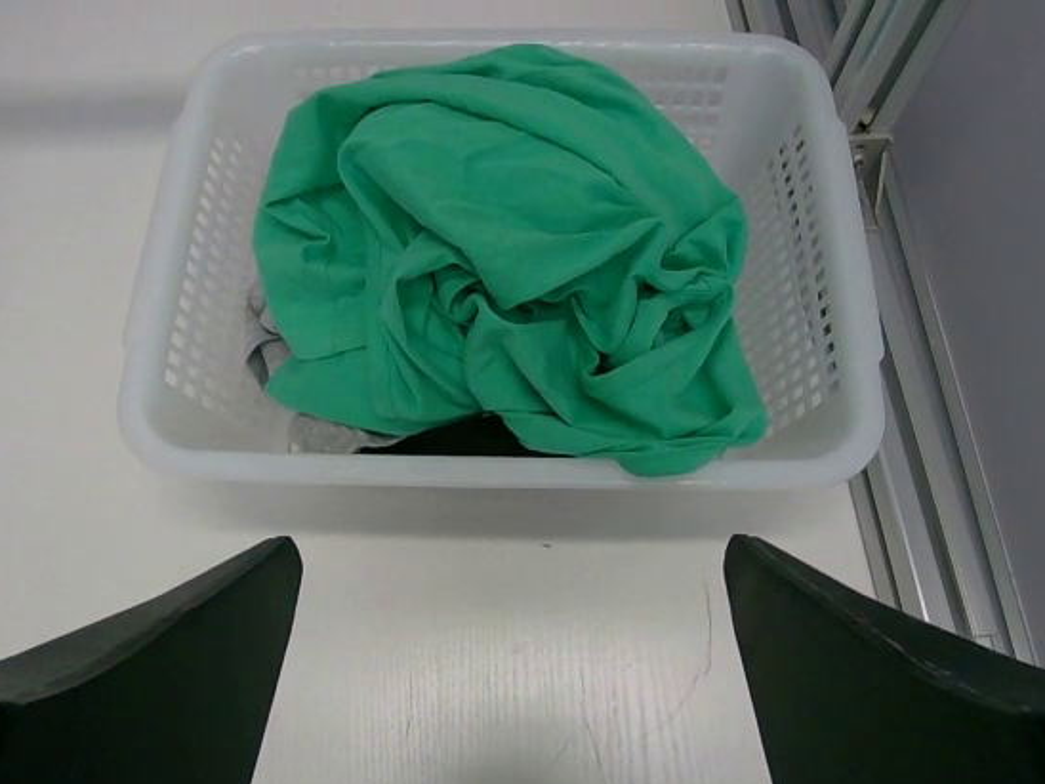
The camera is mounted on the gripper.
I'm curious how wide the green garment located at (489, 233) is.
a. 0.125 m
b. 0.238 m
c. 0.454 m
b
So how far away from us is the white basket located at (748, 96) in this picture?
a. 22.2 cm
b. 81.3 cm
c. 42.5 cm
c
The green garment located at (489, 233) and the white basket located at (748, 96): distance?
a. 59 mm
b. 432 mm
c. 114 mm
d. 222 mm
d
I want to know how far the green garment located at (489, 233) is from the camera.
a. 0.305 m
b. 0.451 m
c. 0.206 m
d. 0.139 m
a
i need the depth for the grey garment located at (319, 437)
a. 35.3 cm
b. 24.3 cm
a
